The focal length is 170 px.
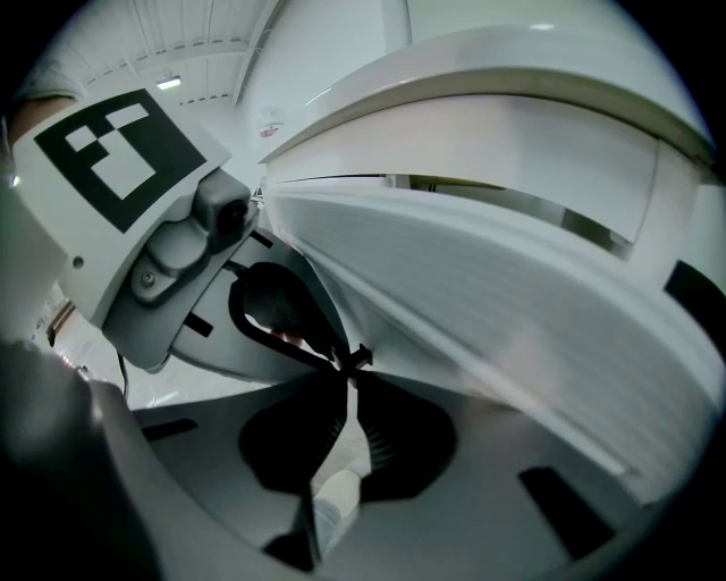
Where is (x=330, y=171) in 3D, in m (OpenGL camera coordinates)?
(-0.052, 0.224, -0.286)

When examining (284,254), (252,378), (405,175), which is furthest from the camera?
(405,175)

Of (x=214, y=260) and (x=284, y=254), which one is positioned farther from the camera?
(x=284, y=254)

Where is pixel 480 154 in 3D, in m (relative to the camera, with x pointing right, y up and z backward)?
(0.113, 0.125, -0.114)

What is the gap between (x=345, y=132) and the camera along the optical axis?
21.3 centimetres

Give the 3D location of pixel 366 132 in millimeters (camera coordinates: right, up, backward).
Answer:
(13, 220, -189)

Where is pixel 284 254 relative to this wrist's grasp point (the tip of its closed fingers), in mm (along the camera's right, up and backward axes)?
(-44, 77, -5)

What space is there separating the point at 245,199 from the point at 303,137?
354mm

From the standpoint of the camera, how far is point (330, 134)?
0.780 ft

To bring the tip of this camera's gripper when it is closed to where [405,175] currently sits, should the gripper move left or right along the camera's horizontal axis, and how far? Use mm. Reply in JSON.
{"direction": "right", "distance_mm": 70}

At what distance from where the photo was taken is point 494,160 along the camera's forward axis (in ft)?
0.35

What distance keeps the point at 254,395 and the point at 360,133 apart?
1.016 ft

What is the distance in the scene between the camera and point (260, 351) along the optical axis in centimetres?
8.1

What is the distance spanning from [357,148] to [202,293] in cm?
27.3

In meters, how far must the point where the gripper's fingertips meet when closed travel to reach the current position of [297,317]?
0.05

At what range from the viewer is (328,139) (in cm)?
24.7

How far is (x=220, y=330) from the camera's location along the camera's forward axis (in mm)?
72

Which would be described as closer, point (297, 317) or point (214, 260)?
point (214, 260)

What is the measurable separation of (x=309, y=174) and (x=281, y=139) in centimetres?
12.4

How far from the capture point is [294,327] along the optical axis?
127 mm

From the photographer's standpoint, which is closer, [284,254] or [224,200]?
[224,200]

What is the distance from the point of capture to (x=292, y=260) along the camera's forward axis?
11.5 cm

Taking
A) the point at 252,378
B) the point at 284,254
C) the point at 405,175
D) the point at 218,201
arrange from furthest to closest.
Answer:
the point at 405,175 > the point at 284,254 > the point at 252,378 > the point at 218,201

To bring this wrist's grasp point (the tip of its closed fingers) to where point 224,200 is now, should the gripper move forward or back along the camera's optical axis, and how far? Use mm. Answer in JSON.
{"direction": "back", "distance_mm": 48}

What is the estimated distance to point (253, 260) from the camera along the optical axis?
0.304 ft

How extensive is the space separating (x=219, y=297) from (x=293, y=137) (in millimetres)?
389
